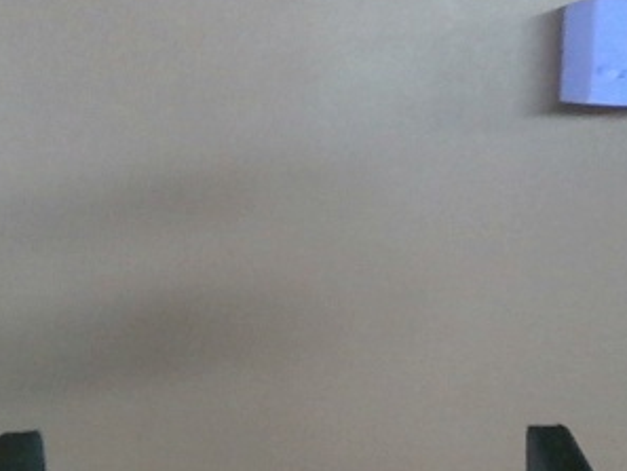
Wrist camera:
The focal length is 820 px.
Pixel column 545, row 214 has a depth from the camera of 502 millimetres.
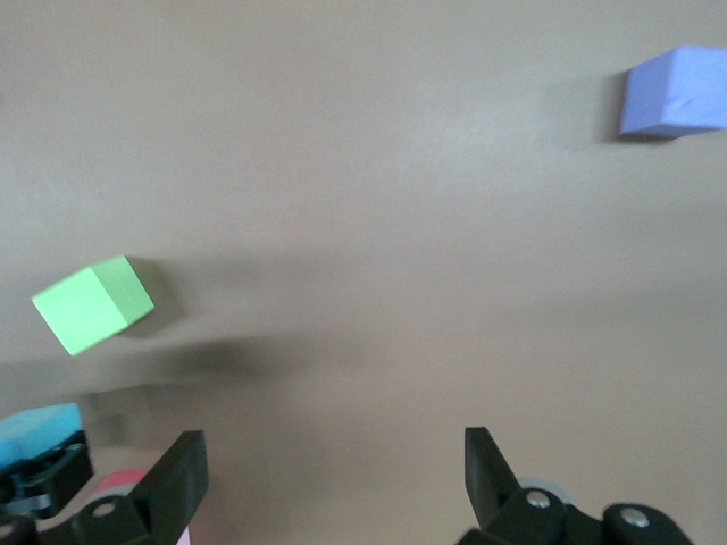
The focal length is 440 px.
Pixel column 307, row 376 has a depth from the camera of 454 millimetres.
